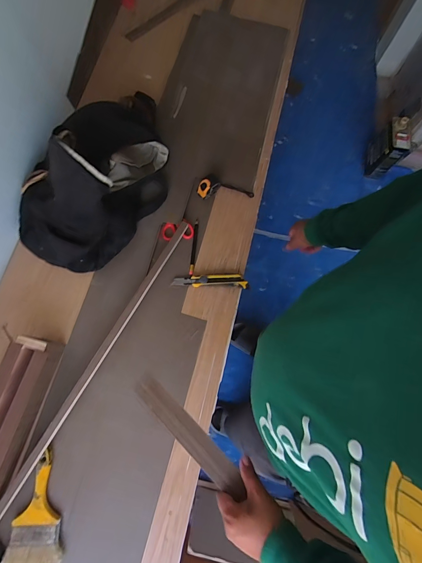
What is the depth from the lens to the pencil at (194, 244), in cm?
80.8
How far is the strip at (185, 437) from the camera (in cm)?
47.6
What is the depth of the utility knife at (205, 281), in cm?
78.1
